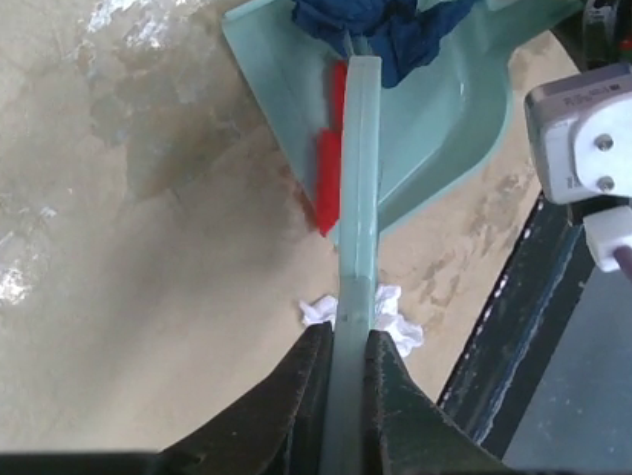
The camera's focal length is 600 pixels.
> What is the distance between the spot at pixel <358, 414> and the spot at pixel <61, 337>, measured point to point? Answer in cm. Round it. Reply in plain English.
The actual distance between the spot at pixel <358, 414> and the spot at pixel <61, 337> is close to 18cm.
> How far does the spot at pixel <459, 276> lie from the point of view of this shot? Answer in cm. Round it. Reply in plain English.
The distance between the lens and the spot at pixel <459, 276> is 41cm.
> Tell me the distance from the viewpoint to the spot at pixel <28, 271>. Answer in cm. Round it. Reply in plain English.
From the viewpoint of this photo, the spot at pixel <28, 271> is 24cm away.
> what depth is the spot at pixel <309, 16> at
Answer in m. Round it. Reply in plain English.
Along the camera's viewing axis, the spot at pixel <309, 16> is 0.26m out.
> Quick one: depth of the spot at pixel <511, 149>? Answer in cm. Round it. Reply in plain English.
The spot at pixel <511, 149> sits 41cm from the camera.
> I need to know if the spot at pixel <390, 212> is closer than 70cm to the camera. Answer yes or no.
Yes
